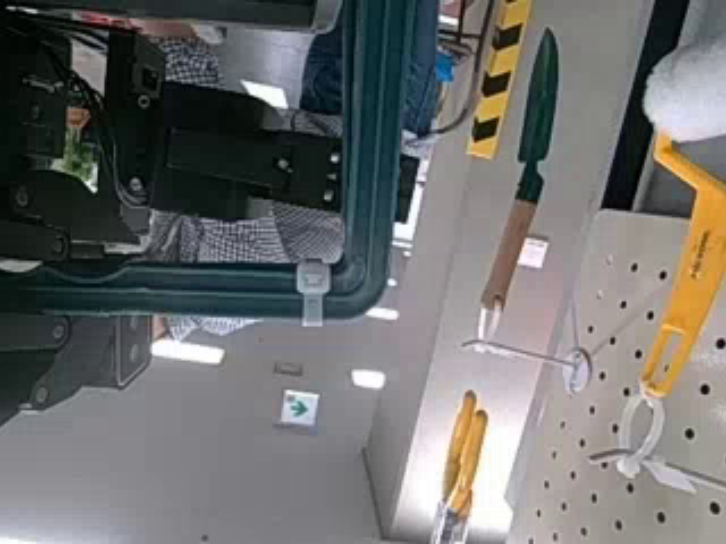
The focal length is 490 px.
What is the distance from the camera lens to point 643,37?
40.7 centimetres

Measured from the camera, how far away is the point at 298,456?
10.674 feet

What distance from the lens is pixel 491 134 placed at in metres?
2.076

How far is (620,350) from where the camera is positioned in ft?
1.230

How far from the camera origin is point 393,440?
2801 millimetres

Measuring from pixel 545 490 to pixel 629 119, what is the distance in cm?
32.7

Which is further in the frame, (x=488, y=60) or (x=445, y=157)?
(x=445, y=157)

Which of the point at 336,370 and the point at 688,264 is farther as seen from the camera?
the point at 336,370

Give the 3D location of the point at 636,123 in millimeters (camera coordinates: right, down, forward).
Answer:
(226, -123, 418)

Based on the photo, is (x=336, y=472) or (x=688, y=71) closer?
(x=688, y=71)

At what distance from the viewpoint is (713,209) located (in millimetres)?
216

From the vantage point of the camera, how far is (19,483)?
2997 mm

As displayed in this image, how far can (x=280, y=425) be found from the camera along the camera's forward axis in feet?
11.050

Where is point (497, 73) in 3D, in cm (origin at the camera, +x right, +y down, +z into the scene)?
(55.6, -82.5, 207.3)

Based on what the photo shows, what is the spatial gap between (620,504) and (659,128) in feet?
0.856

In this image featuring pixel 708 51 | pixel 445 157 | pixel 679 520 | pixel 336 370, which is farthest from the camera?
pixel 336 370

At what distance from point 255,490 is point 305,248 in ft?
8.808

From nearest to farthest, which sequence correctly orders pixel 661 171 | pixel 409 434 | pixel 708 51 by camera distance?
pixel 708 51 < pixel 661 171 < pixel 409 434

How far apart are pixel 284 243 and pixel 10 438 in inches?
133.20

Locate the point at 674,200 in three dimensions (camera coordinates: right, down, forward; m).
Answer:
(0.241, -0.055, 0.391)

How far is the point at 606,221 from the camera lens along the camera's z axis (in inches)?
16.35

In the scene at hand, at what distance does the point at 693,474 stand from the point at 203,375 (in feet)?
11.921

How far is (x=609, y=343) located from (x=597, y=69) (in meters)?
1.645
